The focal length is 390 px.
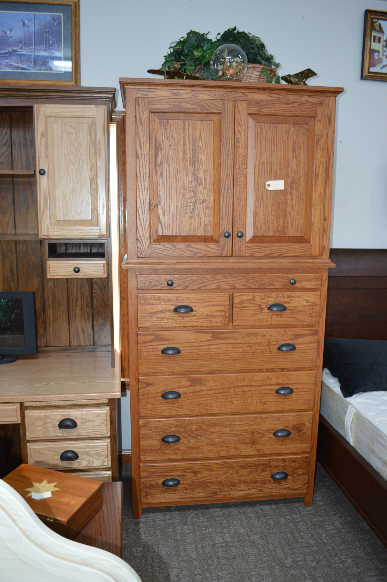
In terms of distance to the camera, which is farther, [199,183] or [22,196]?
[22,196]

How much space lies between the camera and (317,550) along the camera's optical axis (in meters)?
1.80

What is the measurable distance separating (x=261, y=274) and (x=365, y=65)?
1467mm

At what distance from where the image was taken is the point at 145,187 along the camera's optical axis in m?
1.73

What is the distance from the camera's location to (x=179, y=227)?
177cm

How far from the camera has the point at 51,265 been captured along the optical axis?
6.43 feet

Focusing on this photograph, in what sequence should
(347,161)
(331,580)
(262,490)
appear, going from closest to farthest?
(331,580), (262,490), (347,161)

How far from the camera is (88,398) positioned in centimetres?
183

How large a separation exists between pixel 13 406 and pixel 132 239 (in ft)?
3.06

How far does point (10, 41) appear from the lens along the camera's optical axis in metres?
2.03

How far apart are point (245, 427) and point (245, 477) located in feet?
0.89

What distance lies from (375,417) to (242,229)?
41.2 inches

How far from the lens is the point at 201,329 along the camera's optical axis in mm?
1847

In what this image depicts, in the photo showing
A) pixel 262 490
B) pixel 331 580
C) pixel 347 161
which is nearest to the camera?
pixel 331 580

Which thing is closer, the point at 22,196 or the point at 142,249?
the point at 142,249

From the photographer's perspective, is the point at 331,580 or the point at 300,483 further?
the point at 300,483

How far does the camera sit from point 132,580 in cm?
69

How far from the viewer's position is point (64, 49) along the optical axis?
2057 millimetres

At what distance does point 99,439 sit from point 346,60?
2.47 m

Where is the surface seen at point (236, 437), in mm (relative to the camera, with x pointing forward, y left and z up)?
(1945, -213, -721)

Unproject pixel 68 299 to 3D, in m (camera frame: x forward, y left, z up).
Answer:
(2.27, 0.72, -0.05)

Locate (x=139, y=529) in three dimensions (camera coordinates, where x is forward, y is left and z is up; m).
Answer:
(1.91, 0.26, -1.15)

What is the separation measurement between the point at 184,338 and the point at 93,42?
1.62 meters
